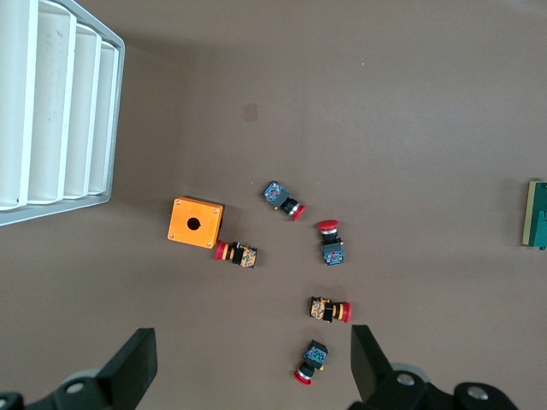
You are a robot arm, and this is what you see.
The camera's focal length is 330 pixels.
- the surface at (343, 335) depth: 652mm
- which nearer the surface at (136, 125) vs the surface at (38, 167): the surface at (38, 167)
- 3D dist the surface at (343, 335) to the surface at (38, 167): 580mm
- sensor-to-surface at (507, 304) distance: 645mm
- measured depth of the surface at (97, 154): 553mm
